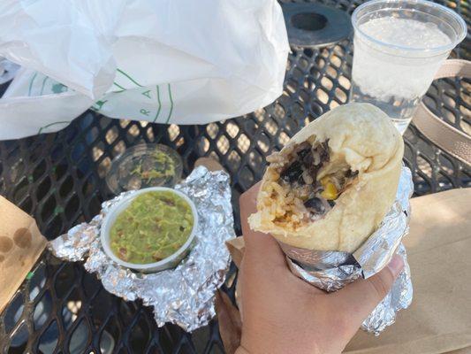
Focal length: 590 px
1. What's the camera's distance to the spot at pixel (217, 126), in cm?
~54.7 cm
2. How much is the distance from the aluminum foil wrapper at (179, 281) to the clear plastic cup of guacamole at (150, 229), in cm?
~4.7 cm
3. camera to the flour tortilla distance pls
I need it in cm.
~33.5 cm
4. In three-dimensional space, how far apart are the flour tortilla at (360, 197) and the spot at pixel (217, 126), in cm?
~23.7 cm
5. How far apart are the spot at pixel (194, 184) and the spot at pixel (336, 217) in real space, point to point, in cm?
~19.1 cm
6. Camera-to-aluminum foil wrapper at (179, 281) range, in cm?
~45.1 cm
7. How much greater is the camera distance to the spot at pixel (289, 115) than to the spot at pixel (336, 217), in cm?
~19.4 cm
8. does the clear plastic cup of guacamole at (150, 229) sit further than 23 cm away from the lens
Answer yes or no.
Yes
